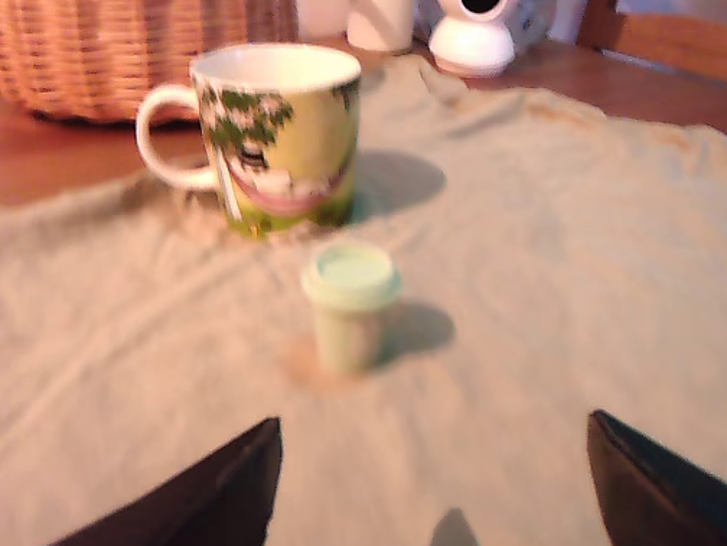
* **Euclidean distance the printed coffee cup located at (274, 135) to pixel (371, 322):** 11 cm
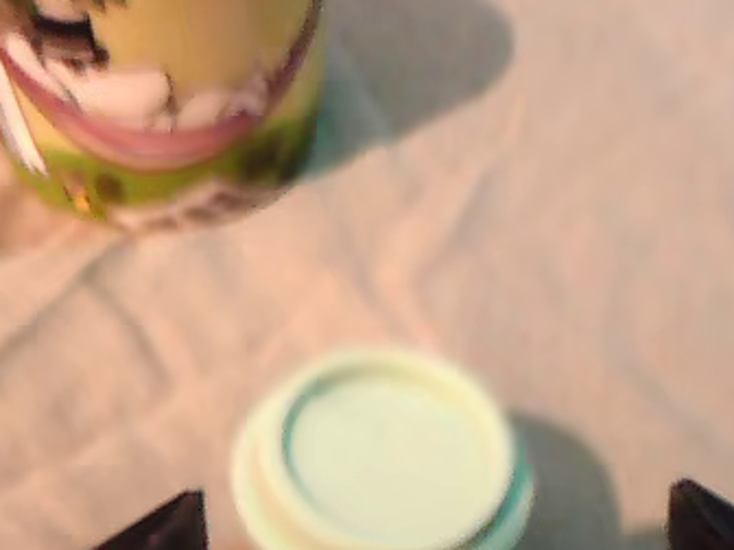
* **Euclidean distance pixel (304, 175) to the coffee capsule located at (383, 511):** 12 cm
